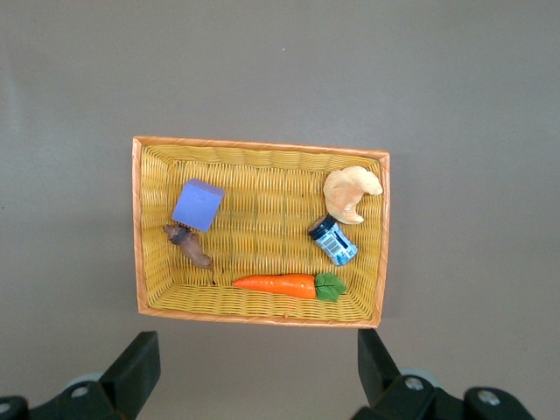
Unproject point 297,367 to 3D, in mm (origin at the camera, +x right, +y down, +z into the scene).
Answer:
(27, 284, 615)

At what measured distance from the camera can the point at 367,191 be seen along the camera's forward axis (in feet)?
1.713

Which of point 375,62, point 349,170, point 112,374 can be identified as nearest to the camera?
point 112,374

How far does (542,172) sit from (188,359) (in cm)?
70.6

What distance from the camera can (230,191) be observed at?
577 mm

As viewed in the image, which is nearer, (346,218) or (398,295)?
(346,218)

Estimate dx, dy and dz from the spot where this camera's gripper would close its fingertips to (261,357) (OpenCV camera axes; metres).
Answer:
(-0.027, 0.206, 0.449)

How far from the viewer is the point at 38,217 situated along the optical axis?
0.584m

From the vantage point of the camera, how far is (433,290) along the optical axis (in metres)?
0.603

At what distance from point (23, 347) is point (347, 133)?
69.4 cm

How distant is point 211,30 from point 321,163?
0.285 meters

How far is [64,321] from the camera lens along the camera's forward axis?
23.77 inches

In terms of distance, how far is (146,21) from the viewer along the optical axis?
21.72 inches

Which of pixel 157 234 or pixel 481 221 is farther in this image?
pixel 481 221

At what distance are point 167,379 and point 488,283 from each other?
0.608m

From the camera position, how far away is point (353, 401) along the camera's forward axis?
623mm

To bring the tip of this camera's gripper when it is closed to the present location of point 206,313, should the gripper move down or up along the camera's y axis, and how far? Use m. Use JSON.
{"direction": "down", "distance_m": 0.105}

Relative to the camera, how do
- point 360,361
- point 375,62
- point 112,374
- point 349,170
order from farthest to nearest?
point 375,62
point 349,170
point 360,361
point 112,374

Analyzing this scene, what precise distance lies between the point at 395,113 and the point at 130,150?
452 millimetres

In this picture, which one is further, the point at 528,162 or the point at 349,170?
the point at 528,162

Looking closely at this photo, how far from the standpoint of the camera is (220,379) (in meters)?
0.617

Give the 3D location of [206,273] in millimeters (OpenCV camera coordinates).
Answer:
(-132, 108, 591)

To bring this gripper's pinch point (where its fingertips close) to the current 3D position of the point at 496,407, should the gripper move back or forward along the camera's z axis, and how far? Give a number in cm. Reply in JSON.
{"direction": "back", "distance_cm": 7.3}

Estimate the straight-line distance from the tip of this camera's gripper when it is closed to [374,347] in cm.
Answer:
5.9

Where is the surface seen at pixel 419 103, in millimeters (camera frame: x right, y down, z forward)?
(232, -182, 568)

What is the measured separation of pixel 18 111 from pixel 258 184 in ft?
1.385

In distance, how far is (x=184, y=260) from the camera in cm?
58.4
